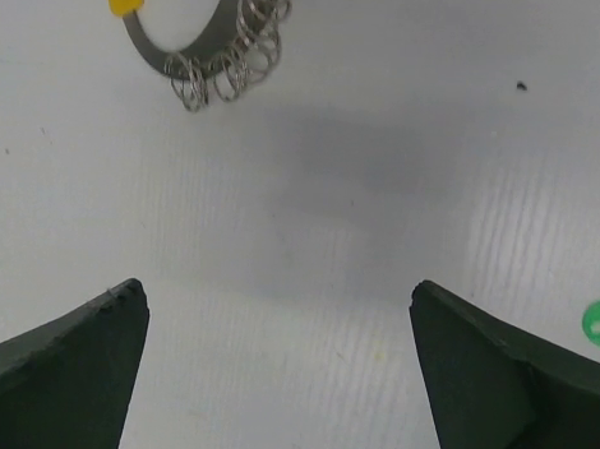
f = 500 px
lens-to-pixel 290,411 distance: 262 mm.
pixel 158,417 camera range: 279 mm.
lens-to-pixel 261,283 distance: 254 mm.
